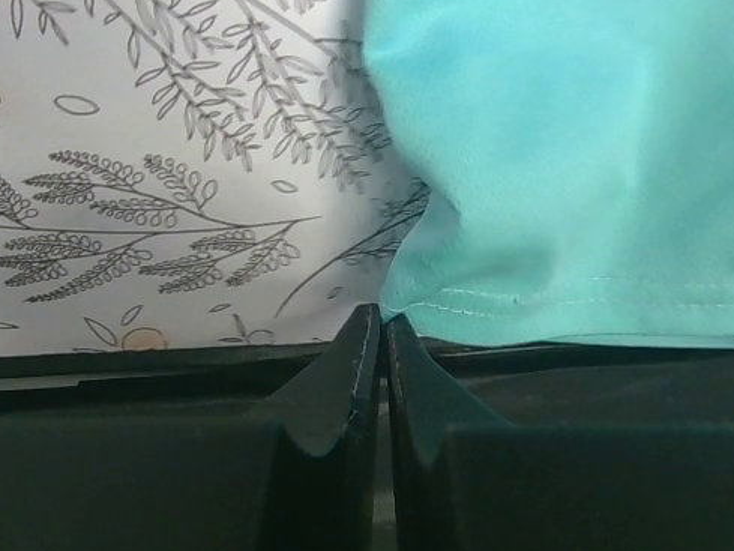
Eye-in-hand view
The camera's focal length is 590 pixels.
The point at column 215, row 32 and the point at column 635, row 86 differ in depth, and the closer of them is the point at column 215, row 32.
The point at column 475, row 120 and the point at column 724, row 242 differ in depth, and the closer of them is the point at column 475, row 120.
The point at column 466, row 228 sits 143 mm from the camera.
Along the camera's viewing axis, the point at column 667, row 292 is 165 mm out.
